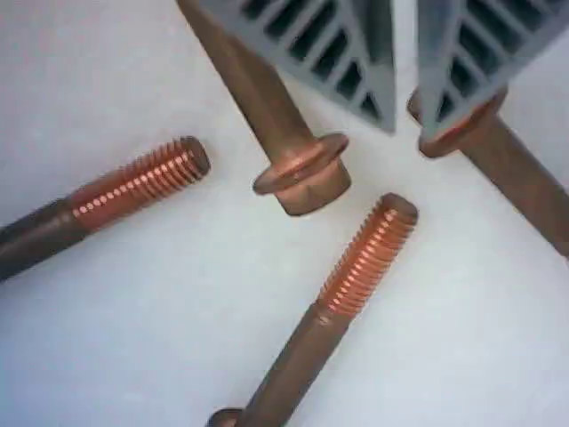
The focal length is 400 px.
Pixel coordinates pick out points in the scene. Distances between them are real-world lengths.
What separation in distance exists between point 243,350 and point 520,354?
0.358ft

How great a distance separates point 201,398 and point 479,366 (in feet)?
0.352

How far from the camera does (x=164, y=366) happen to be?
154mm

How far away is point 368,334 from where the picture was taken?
0.160 meters

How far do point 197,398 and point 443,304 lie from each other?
4.01 inches

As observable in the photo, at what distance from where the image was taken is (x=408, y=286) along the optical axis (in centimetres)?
16.4

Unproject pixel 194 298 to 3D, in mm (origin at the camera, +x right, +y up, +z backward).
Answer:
(-32, -36, -162)

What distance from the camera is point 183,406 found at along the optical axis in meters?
0.148

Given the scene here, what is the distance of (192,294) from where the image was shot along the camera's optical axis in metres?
0.162

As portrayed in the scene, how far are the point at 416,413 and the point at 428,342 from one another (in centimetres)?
2.6

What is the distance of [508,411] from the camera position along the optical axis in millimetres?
154

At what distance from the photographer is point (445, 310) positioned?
163 mm

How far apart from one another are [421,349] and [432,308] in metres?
0.017

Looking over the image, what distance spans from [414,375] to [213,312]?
0.082 meters

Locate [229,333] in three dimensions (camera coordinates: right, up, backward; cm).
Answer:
(-1.8, -4.9, -16.0)

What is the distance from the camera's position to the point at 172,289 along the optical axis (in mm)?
162

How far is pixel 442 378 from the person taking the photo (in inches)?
6.18

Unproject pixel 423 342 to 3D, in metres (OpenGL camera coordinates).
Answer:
(0.058, -0.053, -0.160)
